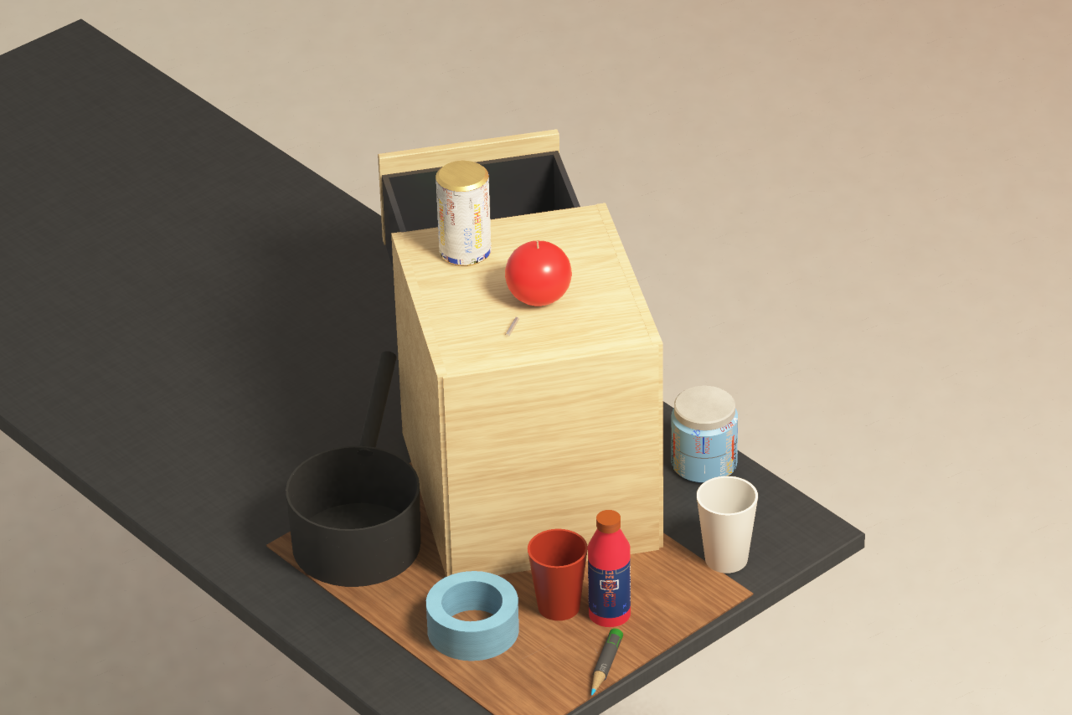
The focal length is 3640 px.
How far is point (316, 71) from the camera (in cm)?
704.6
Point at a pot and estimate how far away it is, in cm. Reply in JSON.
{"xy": [356, 505], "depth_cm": 473.4}
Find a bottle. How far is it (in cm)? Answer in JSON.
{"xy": [609, 572], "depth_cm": 448.5}
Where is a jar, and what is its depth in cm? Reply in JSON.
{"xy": [704, 434], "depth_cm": 471.0}
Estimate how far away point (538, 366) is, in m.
4.437
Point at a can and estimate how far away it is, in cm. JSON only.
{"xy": [463, 213], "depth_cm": 454.6}
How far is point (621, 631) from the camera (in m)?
4.511
